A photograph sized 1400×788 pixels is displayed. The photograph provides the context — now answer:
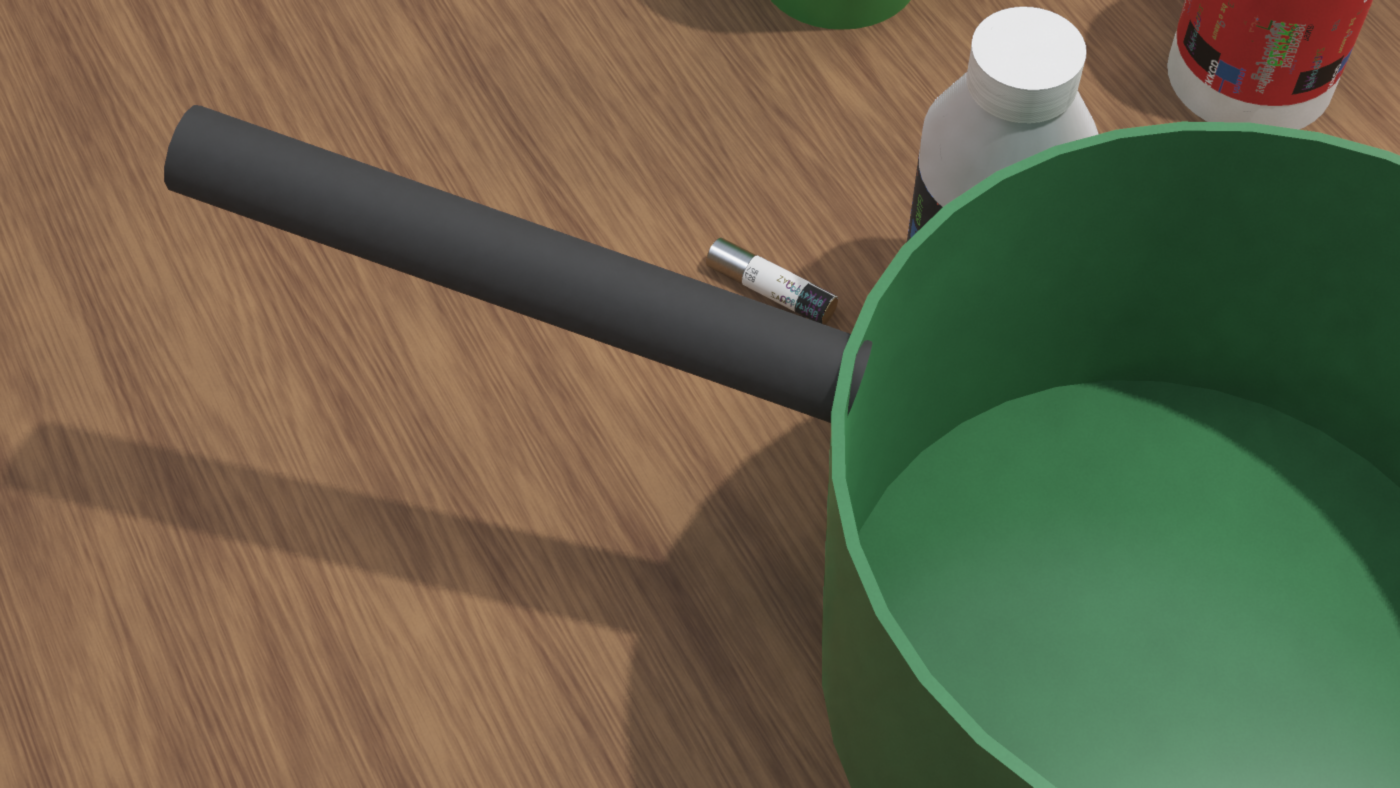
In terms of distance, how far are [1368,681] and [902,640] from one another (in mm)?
183

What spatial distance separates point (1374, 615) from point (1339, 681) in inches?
0.96

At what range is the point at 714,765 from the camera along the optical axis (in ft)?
1.559

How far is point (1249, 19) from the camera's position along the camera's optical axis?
55.8 cm

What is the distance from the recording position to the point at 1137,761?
470 millimetres

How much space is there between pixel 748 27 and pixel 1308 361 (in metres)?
0.234

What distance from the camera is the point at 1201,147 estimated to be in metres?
0.451

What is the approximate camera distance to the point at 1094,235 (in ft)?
1.564

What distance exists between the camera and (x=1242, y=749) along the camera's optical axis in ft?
1.547

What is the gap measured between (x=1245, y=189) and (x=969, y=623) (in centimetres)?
14.1

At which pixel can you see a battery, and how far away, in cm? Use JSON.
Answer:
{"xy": [771, 281], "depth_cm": 55.3}

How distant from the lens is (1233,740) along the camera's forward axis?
473 mm

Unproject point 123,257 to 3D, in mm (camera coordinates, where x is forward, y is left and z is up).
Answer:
(574, 190, 45)

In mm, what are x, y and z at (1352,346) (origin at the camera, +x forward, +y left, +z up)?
(494, -185, 13)

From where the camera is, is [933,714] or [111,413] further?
[111,413]

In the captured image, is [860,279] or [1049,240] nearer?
[1049,240]

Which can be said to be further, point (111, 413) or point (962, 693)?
point (111, 413)

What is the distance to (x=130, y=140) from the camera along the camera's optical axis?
1.975 feet
